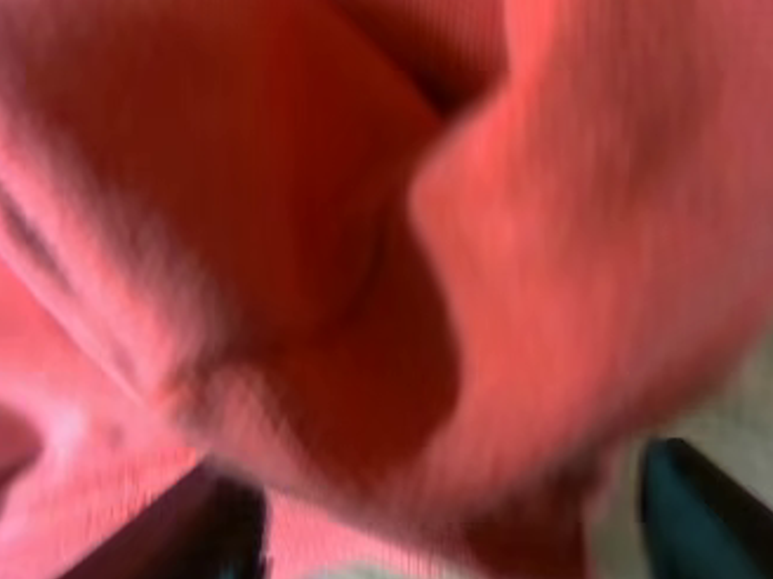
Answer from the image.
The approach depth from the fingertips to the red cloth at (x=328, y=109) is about 2.6cm.
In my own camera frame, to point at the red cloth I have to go up.
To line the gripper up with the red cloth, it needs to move 1.9cm left.
